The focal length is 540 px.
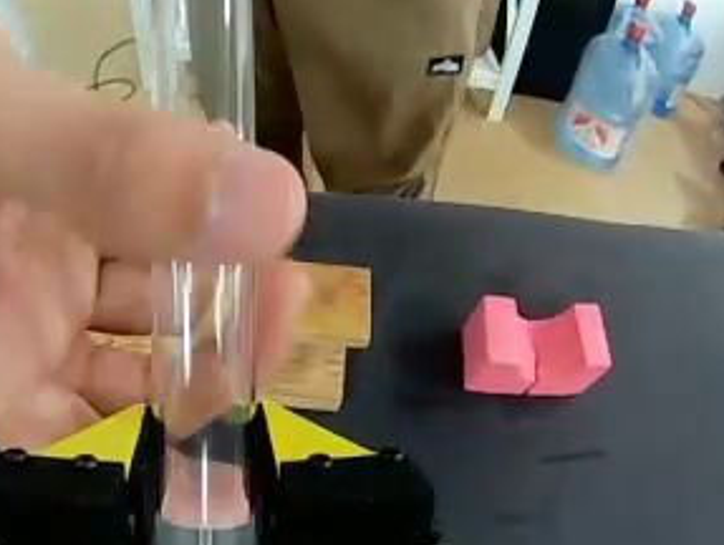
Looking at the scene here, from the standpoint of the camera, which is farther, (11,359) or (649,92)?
(649,92)

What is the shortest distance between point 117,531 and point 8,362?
64mm

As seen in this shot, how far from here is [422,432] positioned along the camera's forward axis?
0.927 feet

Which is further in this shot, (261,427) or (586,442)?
(586,442)

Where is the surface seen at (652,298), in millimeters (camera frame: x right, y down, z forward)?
(224, 25, 364)

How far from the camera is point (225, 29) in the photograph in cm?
9.3

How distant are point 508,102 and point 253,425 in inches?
70.46

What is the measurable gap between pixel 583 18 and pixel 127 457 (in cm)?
182.8

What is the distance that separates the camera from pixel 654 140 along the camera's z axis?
5.667ft

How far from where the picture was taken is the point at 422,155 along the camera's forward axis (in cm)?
65.2

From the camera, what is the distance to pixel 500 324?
0.940 feet

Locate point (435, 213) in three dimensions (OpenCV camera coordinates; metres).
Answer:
(0.052, -0.041, 0.375)

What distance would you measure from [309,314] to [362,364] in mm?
96

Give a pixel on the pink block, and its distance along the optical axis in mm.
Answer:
(543, 339), 304 mm

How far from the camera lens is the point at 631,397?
0.314 metres

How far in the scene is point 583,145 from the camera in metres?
1.525

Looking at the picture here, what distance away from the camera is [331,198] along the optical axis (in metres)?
0.367

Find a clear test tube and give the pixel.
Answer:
[208,31]

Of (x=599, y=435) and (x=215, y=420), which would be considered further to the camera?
(x=599, y=435)
